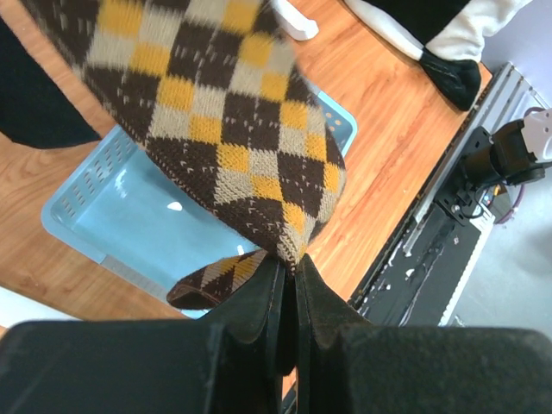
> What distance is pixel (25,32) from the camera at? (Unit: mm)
Maybe 425 mm.
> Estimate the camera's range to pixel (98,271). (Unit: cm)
Roughly 39.2 cm from the viewpoint.
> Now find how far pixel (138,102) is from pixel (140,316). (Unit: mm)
Looks like 341 mm.
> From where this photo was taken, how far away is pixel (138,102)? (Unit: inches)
About 4.1 in.
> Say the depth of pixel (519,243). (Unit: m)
Roughly 0.629 m from the viewpoint.
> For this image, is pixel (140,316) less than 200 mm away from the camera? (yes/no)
no
